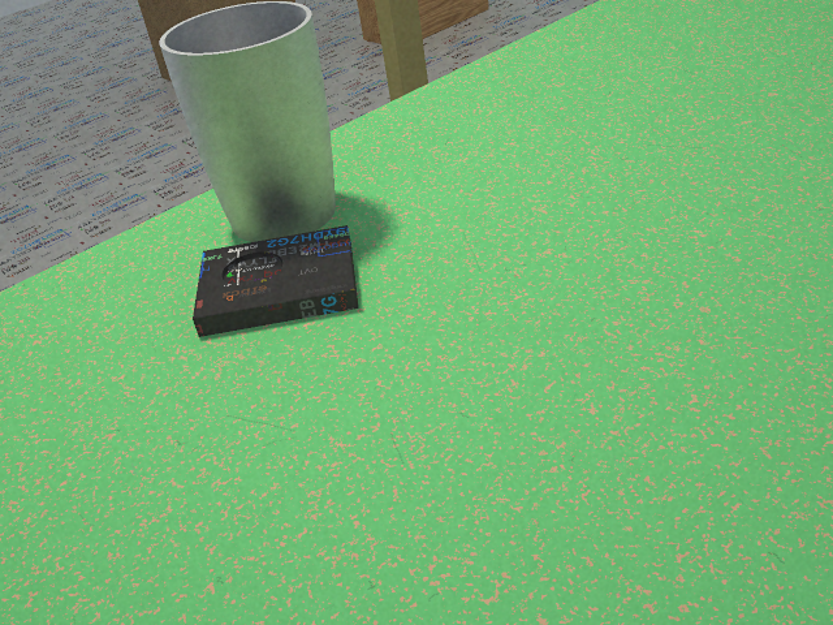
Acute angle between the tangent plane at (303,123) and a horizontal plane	86°
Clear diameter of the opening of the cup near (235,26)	3.6 in
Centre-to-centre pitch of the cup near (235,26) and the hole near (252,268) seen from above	3.6 in
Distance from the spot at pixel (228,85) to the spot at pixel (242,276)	4.7 in
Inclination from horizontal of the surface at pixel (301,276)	0°
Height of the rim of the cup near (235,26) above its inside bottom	5.3 in
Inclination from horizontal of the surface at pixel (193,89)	88°
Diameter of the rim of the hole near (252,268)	1.6 in
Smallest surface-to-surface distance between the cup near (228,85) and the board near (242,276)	0.6 in
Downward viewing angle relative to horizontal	35°
